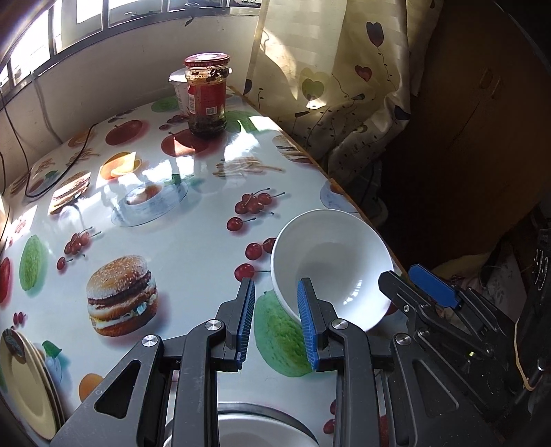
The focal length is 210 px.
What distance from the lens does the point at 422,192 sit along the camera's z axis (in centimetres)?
70.1

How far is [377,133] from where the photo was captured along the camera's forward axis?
16.36 inches

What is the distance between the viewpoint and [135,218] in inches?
8.49

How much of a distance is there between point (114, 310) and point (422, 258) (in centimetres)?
105.5

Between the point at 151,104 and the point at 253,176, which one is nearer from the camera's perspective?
the point at 253,176

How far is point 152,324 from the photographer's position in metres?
0.163

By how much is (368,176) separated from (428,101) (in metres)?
0.431

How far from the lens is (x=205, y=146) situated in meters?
0.297

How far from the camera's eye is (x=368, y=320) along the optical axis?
5.65 inches

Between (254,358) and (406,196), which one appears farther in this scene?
(406,196)

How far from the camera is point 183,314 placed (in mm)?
176

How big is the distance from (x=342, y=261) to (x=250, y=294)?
0.095 m

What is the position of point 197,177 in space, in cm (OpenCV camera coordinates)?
(-10.1, -7.1, 26.2)

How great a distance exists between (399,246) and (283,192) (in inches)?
32.34

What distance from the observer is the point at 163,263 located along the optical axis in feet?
0.646

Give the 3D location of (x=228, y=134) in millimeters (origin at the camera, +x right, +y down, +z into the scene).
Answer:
(-76, -161, 321)

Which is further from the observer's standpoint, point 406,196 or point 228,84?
point 406,196
